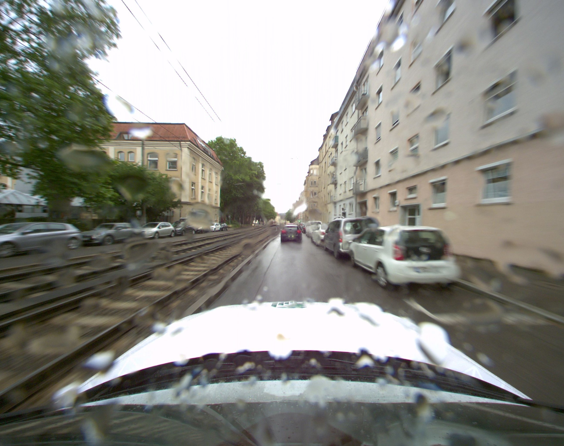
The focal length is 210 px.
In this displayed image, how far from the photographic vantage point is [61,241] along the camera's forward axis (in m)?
10.7

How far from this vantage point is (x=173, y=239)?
57.0ft

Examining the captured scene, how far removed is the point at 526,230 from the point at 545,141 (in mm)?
2407

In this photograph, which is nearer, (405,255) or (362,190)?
(405,255)

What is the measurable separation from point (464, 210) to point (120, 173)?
25.5 metres

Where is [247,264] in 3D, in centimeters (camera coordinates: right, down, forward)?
(-138, 151, 758)

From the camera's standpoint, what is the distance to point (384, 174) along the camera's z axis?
15.2m

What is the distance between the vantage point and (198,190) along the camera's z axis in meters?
37.7

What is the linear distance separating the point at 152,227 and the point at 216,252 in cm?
1066

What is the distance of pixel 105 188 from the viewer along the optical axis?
17457 millimetres

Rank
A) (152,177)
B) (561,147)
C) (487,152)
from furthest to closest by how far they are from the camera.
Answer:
(152,177) > (487,152) > (561,147)

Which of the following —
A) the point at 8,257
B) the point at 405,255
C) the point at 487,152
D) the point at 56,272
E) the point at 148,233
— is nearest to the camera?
the point at 405,255

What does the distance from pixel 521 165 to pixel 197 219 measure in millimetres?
38325

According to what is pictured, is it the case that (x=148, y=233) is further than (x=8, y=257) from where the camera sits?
Yes

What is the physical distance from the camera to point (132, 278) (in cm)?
565

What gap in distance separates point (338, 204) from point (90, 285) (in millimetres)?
27252

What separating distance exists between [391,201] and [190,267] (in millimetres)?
12973

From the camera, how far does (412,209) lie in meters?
12.9

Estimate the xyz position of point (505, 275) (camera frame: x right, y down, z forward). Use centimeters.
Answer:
(558, 134, 537)

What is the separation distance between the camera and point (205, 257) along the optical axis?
9220 millimetres

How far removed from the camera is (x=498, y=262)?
6841 mm

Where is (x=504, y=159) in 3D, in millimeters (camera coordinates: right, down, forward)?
(6915, -1942, 6679)
